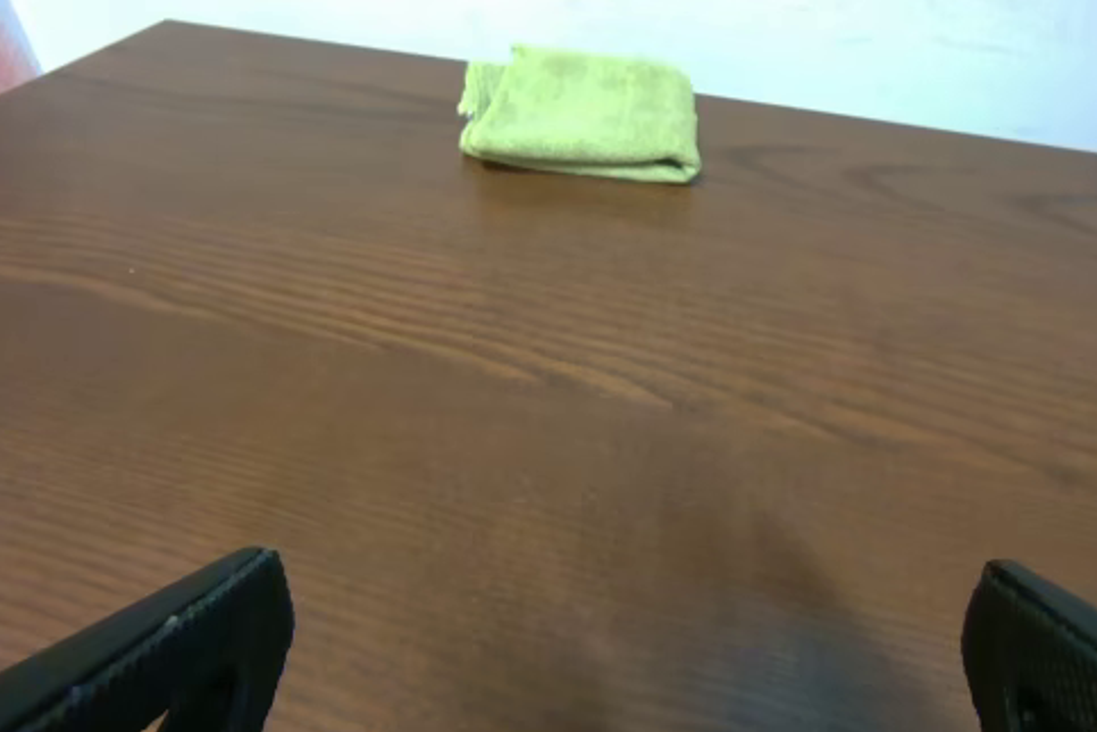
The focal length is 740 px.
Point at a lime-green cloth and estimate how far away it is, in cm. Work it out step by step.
Position in the image: (575, 112)
Edges: (462, 100), (695, 125)
Apparent size = √((695 − 462)² + (125 − 100)²) = 234 px
Real size ≈ 15.7 cm
Depth = focal length × real size / apparent size = 740 × 15.7 / 234 = 49.6 cm
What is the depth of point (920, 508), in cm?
29.1
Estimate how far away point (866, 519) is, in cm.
28.5
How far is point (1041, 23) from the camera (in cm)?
55.1
